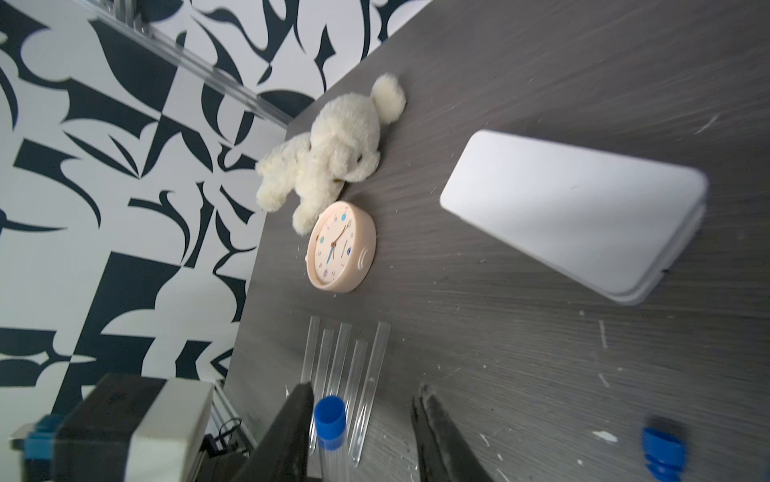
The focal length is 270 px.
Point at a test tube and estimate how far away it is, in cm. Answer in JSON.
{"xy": [330, 402], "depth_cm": 9.3}
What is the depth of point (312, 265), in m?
0.42
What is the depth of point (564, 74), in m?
0.24
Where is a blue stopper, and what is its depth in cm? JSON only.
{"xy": [664, 447], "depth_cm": 14.2}
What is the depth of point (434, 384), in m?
0.26
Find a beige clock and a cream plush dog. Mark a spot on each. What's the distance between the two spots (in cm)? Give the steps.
Beige clock: at (343, 236), depth ≈ 37.8 cm
Cream plush dog: at (333, 154), depth ≈ 35.3 cm
Difference across the image ≈ 10.0 cm
Depth difference = 37.8 - 35.3 = 2.5 cm
Distance = sqrt(difference across the image^2 + depth difference^2) = sqrt(10.0^2 + 2.5^2) = 10.3 cm
